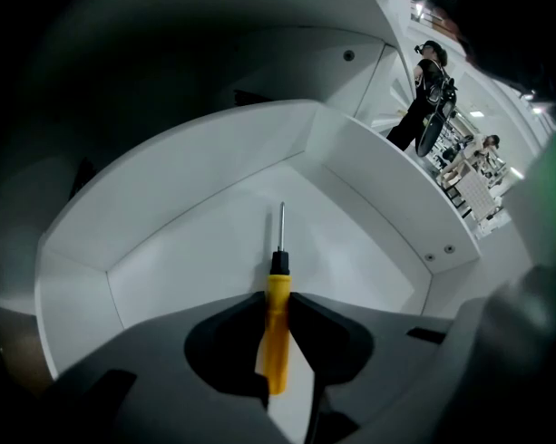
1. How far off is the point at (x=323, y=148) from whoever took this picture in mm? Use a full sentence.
The point at (x=323, y=148) has a depth from the camera of 180 mm.
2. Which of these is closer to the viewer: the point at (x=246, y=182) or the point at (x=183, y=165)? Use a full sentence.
Weighing the point at (x=246, y=182) against the point at (x=183, y=165) for camera distance, the nearer is the point at (x=183, y=165).
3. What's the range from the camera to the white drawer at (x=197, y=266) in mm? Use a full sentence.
The camera is separated from the white drawer at (x=197, y=266) by 105 mm.
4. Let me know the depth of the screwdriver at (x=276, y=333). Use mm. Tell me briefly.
The depth of the screwdriver at (x=276, y=333) is 89 mm.
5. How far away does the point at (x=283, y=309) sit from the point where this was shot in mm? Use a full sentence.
The point at (x=283, y=309) has a depth from the camera of 95 mm.
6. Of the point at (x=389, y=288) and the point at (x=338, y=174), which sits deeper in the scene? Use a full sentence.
Ranking the point at (x=389, y=288) and the point at (x=338, y=174) by depth, the farther comes out as the point at (x=338, y=174).
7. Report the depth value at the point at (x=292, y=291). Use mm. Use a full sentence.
Looking through the camera, the point at (x=292, y=291) is about 108 mm away.
